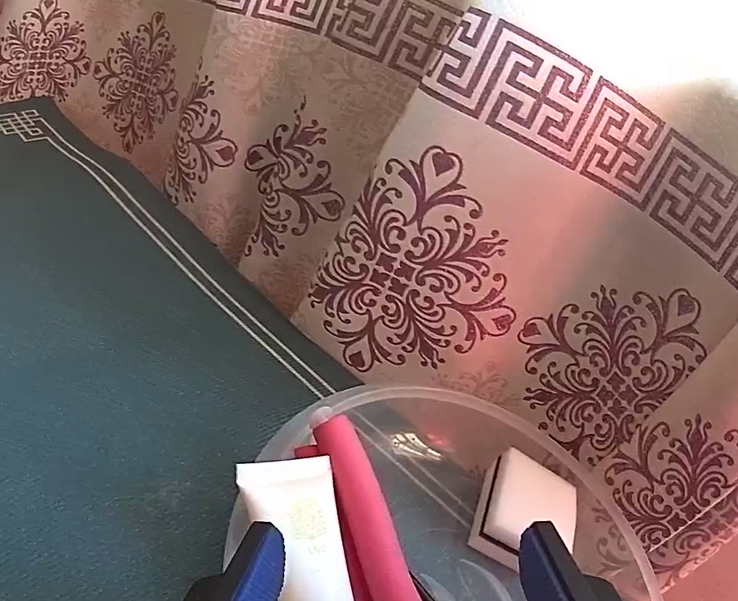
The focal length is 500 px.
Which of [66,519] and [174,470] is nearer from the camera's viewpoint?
[66,519]

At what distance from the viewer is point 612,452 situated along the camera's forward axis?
0.833 ft

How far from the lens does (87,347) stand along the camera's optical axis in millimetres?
221

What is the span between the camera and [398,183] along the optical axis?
0.802 ft

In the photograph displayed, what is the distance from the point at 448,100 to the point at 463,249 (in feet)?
0.252

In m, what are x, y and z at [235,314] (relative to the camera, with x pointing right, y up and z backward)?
(-0.082, -0.007, -0.299)

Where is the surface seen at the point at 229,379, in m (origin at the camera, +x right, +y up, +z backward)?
(-0.073, -0.039, -0.250)

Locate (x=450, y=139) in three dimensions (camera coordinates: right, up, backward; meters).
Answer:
(0.036, 0.077, -0.225)

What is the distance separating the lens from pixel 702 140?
209 millimetres

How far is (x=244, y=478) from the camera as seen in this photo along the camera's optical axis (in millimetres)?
148

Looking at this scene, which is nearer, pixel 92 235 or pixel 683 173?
pixel 683 173

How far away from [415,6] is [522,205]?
12.8 cm

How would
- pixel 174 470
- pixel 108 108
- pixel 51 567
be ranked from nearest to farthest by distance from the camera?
pixel 51 567, pixel 174 470, pixel 108 108

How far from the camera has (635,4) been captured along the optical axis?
18.7 cm

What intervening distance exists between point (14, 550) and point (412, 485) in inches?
7.56

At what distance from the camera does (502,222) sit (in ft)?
0.796

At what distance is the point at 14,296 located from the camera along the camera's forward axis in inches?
8.81

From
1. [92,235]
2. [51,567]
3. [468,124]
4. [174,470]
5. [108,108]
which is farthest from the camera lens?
[108,108]

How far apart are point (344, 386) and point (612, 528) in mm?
180

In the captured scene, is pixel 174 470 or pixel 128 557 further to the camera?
pixel 174 470

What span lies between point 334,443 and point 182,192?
0.843ft

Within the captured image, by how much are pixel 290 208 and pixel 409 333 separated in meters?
0.110

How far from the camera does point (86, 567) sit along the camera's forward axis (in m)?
0.140
